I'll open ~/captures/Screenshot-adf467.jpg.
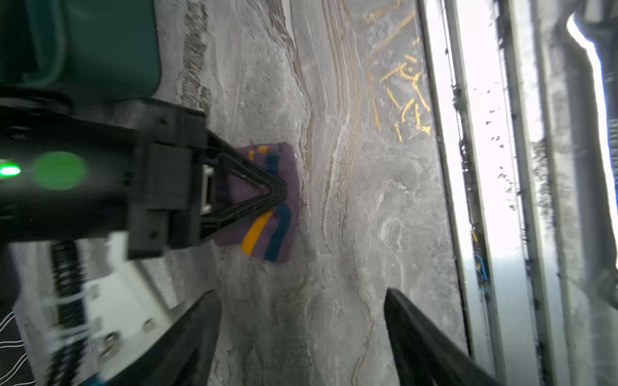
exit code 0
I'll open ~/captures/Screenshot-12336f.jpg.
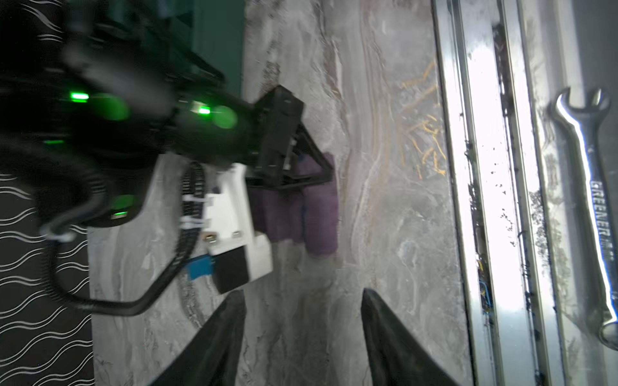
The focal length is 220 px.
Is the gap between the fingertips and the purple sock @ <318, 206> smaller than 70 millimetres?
No.
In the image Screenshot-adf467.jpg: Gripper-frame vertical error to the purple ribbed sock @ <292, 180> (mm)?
Up by 2 millimetres.
